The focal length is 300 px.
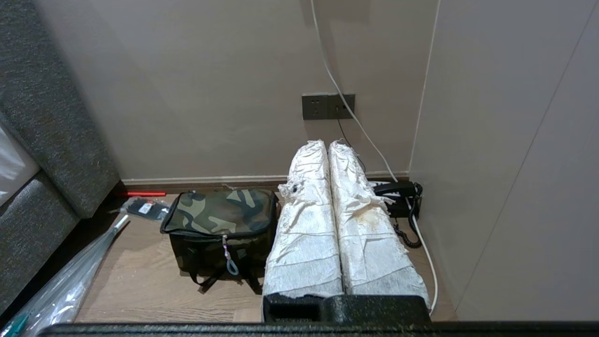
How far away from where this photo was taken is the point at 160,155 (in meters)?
1.145

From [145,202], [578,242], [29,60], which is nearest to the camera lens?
[578,242]

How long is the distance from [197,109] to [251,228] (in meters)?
0.464

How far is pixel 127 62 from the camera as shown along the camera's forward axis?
0.935m

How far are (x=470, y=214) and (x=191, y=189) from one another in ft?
3.244

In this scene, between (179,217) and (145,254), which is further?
(145,254)

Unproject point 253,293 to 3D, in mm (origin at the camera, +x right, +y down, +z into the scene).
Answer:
(-133, 356, 869)

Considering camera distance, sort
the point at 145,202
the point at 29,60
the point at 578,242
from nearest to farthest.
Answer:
the point at 578,242 < the point at 29,60 < the point at 145,202

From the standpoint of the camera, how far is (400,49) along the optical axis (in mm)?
898

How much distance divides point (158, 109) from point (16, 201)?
0.464 m

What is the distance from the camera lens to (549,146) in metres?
0.456

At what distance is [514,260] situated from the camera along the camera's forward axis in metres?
0.543

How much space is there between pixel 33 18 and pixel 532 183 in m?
1.244

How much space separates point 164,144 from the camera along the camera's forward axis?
3.669 feet

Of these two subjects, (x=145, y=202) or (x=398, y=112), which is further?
(x=145, y=202)

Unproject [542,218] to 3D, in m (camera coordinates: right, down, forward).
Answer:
(0.388, 0.076, 0.472)

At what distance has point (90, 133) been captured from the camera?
1.012 metres

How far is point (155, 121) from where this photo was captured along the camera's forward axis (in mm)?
1059

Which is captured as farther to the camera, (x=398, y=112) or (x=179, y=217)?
(x=398, y=112)

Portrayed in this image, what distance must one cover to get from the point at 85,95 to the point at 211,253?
2.290 ft

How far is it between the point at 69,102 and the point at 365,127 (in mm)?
957

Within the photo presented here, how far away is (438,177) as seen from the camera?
0.873 metres

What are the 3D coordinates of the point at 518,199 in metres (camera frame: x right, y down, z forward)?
(0.392, 0.052, 0.529)
